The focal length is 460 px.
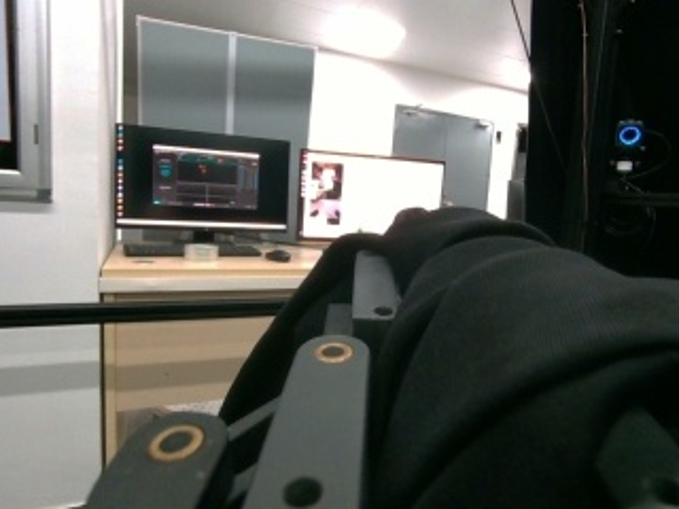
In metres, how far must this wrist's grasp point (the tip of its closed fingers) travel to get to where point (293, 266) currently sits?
1.39

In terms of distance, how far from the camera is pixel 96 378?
1.29 m

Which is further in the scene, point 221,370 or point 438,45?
point 438,45

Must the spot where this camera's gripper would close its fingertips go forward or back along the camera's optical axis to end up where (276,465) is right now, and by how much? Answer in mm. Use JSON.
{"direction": "back", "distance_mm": 57}

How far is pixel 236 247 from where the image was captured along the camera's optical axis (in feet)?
5.48

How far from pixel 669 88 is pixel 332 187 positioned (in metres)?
1.18

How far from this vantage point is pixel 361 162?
1864mm

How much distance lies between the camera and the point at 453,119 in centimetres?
527.9

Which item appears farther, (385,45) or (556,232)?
(385,45)

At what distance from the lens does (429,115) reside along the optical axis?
516.3 centimetres

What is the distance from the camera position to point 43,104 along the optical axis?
3.716 ft

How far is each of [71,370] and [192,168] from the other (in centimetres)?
77.8

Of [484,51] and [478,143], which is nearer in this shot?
[484,51]

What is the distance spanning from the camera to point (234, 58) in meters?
1.91

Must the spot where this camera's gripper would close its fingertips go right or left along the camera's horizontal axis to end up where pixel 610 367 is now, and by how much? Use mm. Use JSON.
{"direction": "right", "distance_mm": 20}

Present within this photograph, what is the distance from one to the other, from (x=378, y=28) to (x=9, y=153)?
3.17 metres

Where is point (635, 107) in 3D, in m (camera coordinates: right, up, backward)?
(0.958, 0.478, -1.421)

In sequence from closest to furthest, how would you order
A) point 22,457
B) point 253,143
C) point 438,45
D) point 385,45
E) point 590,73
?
point 22,457, point 590,73, point 253,143, point 385,45, point 438,45

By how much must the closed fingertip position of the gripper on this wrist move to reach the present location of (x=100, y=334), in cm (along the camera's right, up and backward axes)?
(-66.5, -21.0, -118.3)

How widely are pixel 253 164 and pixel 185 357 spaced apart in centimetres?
75.9

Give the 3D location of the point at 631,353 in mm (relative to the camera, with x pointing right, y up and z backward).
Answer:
(41, -14, -62)

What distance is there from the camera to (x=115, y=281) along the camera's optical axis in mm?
1245

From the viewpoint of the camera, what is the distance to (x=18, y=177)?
1140 millimetres

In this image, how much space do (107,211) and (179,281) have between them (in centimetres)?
35.4

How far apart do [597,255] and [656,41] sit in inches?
27.08

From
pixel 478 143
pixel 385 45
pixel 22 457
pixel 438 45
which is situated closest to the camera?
pixel 22 457

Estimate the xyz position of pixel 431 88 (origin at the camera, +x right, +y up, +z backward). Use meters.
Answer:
(0.980, 1.759, -4.805)
